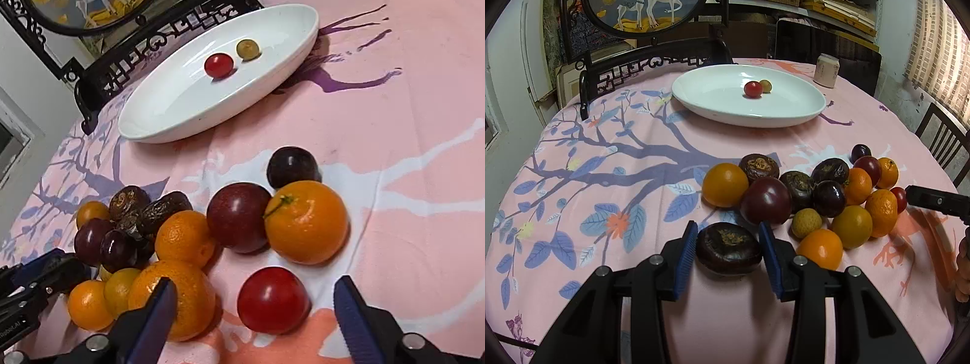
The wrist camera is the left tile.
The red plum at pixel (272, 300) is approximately 1.2 in in width.
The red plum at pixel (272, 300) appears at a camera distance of 4.9 in.
